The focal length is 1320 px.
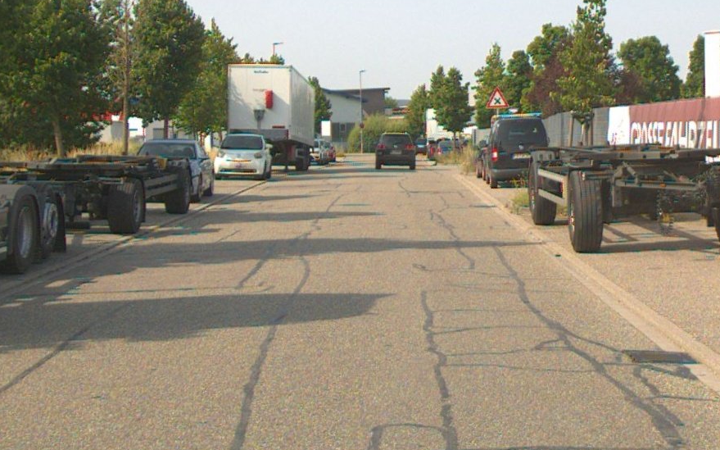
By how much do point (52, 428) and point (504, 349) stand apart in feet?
11.8

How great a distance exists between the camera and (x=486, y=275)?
1525 cm

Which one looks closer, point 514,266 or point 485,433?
point 485,433

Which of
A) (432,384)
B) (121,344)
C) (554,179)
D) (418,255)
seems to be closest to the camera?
(432,384)

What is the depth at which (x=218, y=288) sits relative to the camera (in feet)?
46.8

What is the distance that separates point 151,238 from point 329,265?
6.73 meters

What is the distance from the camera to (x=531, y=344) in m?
10.1

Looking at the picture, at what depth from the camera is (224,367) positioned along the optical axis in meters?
9.30

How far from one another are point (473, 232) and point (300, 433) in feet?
47.7

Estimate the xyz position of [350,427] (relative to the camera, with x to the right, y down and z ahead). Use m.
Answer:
(-0.05, 1.05, 7.33)

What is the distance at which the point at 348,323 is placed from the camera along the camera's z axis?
11.4m

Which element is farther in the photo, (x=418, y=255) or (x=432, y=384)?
(x=418, y=255)

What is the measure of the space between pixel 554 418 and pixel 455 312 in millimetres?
4500

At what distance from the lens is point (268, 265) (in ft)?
54.5

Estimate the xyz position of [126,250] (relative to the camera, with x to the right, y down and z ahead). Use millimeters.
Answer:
(-3413, 342, 19749)

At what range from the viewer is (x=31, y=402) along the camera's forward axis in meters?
8.38

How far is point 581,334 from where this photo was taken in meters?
10.7

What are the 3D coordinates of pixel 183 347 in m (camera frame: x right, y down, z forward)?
(-1.35, 0.88, 10.30)

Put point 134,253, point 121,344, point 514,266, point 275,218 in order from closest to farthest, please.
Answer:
point 121,344
point 514,266
point 134,253
point 275,218

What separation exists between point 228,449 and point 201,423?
0.51 m

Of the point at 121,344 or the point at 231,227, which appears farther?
the point at 231,227

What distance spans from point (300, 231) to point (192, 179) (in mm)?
6568

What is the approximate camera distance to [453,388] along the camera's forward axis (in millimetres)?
8455
